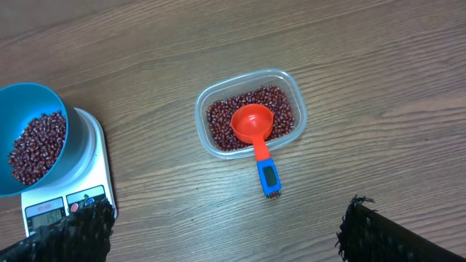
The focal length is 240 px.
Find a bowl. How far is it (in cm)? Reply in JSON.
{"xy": [30, 99], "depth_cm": 38.7}
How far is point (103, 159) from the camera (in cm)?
40.5
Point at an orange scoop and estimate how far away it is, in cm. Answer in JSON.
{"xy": [251, 124], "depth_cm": 37.9}
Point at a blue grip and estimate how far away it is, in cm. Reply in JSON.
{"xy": [269, 177], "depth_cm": 29.6}
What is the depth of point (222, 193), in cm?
39.3
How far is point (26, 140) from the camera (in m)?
0.394
